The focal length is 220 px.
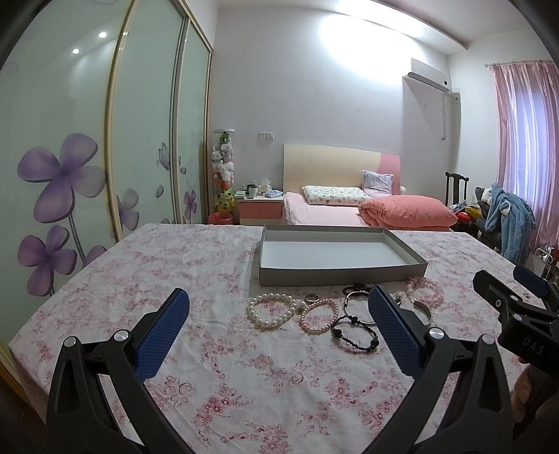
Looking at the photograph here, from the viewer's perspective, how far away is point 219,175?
2206 mm

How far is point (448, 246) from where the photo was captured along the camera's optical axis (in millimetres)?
508

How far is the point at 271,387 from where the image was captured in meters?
0.173

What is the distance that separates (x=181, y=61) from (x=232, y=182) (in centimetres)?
138.6

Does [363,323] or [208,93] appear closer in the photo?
[363,323]

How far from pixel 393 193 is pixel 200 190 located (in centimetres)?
230.6

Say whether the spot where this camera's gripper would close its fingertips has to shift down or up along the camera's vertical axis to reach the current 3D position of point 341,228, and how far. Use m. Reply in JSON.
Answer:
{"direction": "up", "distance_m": 0.031}

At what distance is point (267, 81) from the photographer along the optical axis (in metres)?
2.055

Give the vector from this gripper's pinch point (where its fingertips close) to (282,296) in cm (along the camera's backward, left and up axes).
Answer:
(-18.4, -0.6, -7.0)

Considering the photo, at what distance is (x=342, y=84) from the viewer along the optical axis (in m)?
2.083

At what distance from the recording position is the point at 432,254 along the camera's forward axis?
1.503 feet

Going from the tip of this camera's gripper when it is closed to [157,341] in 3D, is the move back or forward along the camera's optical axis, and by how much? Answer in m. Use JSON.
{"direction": "back", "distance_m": 0.061}

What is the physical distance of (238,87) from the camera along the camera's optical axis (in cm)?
205.9

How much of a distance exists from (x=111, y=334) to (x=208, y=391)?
159 millimetres

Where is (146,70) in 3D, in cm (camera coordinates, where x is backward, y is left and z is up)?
(-85.7, 80.4, 95.5)

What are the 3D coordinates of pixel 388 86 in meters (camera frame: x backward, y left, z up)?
(-2.082, -1.418, 1.814)

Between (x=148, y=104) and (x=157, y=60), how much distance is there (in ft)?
1.156

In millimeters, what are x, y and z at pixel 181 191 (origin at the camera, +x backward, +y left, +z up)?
(-1674, 818, 300)

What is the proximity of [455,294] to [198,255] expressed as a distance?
20.97 inches

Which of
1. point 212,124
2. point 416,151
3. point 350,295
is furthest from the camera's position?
point 416,151

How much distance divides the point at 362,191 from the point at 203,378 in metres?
2.368

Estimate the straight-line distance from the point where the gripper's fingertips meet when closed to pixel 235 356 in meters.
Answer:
0.145

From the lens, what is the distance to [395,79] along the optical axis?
204.0 centimetres

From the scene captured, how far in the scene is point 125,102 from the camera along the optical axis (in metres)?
0.766

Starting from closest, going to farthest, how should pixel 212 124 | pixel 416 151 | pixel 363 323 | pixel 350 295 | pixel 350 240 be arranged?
pixel 363 323, pixel 350 295, pixel 350 240, pixel 212 124, pixel 416 151

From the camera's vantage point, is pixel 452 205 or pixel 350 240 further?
pixel 452 205

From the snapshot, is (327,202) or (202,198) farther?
(202,198)
